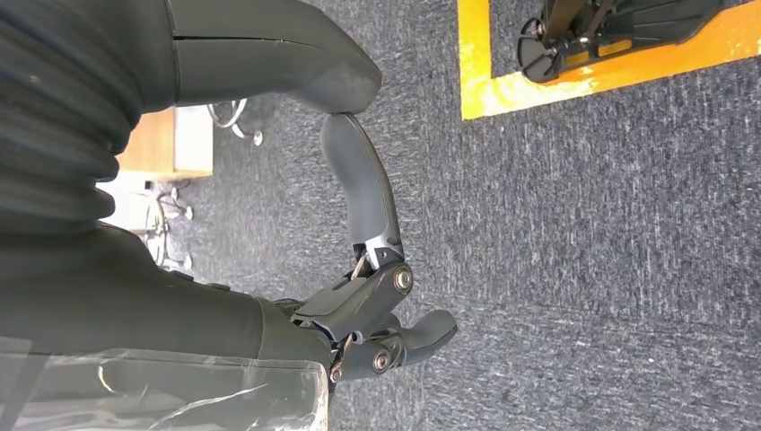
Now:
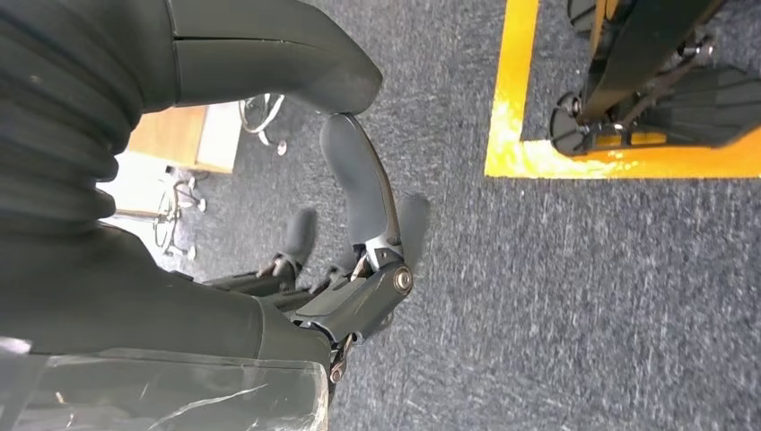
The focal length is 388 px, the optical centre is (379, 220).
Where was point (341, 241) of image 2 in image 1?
[334, 216]
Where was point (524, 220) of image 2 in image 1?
[508, 155]
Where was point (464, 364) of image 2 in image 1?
[474, 306]
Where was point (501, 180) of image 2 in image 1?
[479, 121]
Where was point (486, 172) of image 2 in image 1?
[464, 117]
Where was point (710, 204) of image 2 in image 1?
[682, 99]
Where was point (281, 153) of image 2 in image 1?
[258, 143]
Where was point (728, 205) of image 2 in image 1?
[699, 96]
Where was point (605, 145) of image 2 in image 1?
[574, 63]
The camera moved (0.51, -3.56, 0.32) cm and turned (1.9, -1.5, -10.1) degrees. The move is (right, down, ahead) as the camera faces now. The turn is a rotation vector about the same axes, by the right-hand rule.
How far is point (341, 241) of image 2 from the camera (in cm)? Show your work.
Match in image 1: (334, 216)
Lens distortion: small
Corrected for the turn = (334, 216) rotated by (-1.9, 1.5, 10.1) degrees = (344, 222)
Shift in y = 222 - 241 = -19 px
Pixels from centre = 222 - 220 = 2 px
Depth = (focal length × move down - pixels from centre × move ahead) / shift = (388 × (-3.56) - 2 × 0.32) / (-19) = (-1381.28 - 0.64) / (-19) = -1381.92 / (-19) = 72.7 cm
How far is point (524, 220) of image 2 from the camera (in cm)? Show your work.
Match in image 1: (508, 155)
Lens distortion: small
Corrected for the turn = (508, 155) rotated by (-1.9, 1.5, 10.1) degrees = (527, 192)
Shift in y = 192 - 220 = -28 px
Pixels from centre = 192 - 220 = -28 px
Depth = (focal length × move down - pixels from centre × move ahead) / shift = (388 × (-3.56) - (-28) × 0.32) / (-28) = (-1381.28 - (-8.96)) / (-28) = -1372.32 / (-28) = 49.0 cm
